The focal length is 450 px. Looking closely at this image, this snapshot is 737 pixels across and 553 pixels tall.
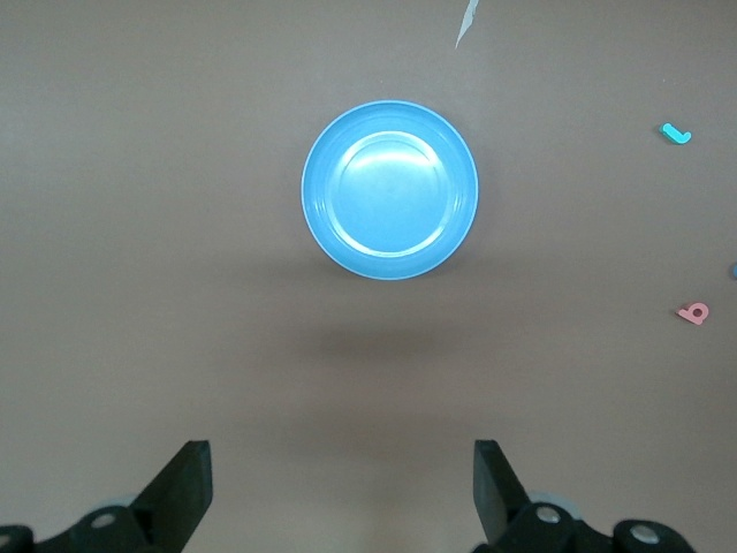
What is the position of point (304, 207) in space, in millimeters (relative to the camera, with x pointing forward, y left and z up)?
(506, 77, 83)

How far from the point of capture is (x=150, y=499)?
11.5cm

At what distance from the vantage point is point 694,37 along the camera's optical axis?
18.58 inches

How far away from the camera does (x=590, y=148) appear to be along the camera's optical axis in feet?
1.646

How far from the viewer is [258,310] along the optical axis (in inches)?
21.91

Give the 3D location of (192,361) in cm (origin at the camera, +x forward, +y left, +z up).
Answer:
(57.5, 23.2, -10.3)

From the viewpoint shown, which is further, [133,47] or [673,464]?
[673,464]

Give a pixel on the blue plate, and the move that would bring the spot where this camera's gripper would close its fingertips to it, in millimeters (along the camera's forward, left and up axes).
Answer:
(390, 189), offset (352, -32, 168)

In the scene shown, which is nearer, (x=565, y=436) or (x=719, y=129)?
(x=719, y=129)

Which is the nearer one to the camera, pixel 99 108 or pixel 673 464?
pixel 99 108

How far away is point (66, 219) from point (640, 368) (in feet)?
2.413

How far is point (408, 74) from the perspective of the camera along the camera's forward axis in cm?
49.2

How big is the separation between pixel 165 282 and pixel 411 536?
1.565ft

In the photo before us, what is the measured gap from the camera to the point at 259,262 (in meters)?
0.544

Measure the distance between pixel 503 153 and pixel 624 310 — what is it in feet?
0.795

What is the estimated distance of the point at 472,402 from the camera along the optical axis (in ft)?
1.874

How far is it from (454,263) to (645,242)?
0.226m

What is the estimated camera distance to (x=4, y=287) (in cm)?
56.3
